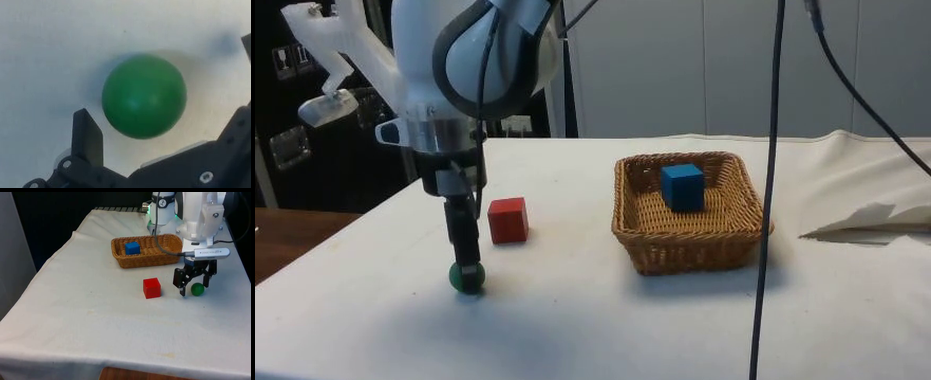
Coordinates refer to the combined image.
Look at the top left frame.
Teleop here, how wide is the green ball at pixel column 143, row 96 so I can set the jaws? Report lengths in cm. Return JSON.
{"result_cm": 4.3}
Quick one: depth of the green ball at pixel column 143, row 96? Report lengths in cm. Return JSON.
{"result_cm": 22.6}
